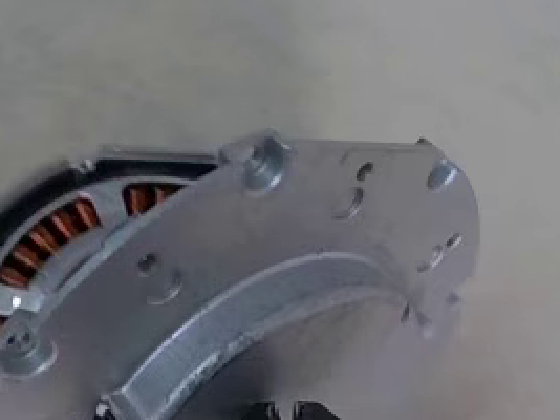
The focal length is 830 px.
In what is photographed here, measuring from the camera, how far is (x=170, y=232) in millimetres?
91

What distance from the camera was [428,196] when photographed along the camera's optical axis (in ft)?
0.38

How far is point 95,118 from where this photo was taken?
0.24m

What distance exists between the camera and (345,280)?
10.5 cm

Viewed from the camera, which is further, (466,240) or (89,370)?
(466,240)

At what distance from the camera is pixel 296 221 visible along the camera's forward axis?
101 millimetres

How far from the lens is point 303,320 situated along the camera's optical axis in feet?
0.32

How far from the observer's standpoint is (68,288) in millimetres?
87

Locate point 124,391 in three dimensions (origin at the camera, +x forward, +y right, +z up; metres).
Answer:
(0.093, -0.018, -0.021)

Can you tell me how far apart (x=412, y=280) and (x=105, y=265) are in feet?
0.17

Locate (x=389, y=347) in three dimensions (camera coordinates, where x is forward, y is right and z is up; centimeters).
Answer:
(12.0, 1.5, -2.0)

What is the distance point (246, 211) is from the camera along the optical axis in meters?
0.10

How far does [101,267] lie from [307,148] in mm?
28

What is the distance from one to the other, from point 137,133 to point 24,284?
0.273 ft

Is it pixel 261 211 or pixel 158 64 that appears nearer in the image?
pixel 261 211

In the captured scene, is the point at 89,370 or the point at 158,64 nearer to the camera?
the point at 89,370

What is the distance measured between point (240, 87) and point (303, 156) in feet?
0.51
